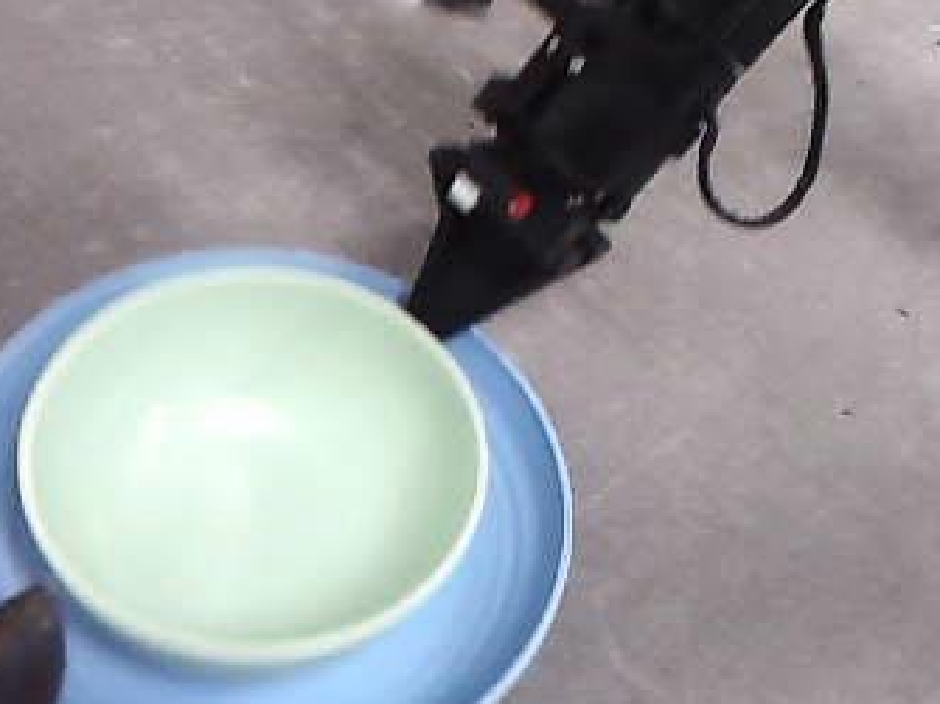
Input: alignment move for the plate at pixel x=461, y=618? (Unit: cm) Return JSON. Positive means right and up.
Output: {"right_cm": -2.7, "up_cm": -17.2}
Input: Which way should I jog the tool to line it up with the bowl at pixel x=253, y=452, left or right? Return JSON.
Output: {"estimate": "left"}
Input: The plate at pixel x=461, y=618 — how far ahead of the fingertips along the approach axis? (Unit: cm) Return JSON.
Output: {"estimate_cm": 25.3}
